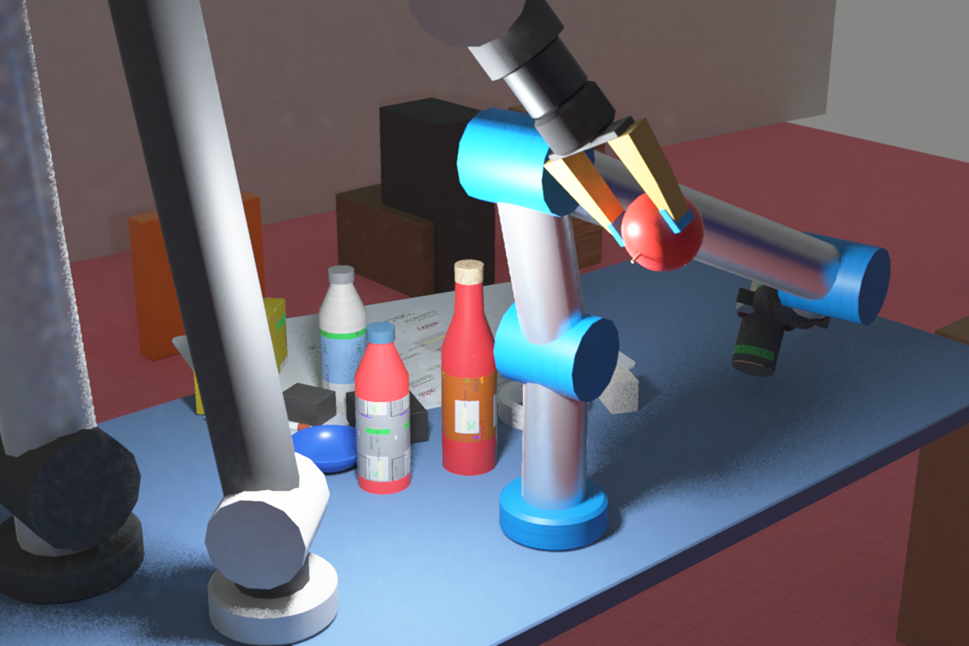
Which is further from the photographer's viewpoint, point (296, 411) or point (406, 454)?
point (296, 411)

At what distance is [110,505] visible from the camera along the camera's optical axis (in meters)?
1.315

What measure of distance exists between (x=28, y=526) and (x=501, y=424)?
0.578 m

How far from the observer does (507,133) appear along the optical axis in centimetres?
123.2

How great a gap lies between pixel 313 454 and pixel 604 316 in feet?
1.840

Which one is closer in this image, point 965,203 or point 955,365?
point 955,365

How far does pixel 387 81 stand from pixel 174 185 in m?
4.387

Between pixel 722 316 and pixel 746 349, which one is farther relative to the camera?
pixel 722 316

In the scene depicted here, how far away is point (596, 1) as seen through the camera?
5.921m

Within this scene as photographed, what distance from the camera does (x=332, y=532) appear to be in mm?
1433

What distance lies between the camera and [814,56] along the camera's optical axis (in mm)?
6804

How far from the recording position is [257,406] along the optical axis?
3.919 ft

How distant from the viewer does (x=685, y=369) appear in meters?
1.817

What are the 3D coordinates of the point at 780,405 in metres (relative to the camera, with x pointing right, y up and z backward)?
(0.354, -0.098, -1.718)

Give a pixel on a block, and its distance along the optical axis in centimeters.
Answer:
(621, 392), 168.5 centimeters

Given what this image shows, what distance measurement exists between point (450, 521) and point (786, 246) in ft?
1.426

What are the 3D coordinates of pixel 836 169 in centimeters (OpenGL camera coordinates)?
(148.3, 65.0, -604.4)

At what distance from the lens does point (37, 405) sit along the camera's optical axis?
4.143 ft
